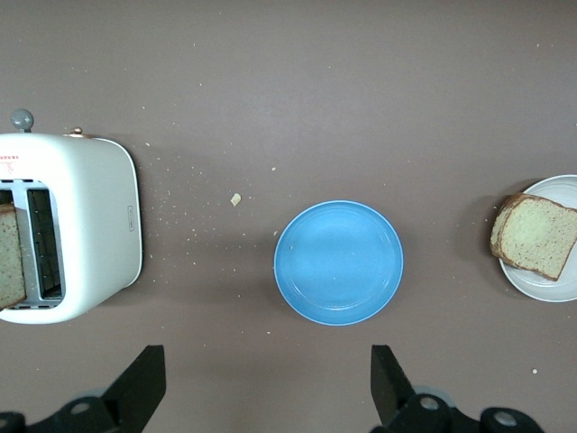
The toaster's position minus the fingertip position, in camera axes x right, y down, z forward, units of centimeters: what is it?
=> (-23.5, -10.1, 22.1)
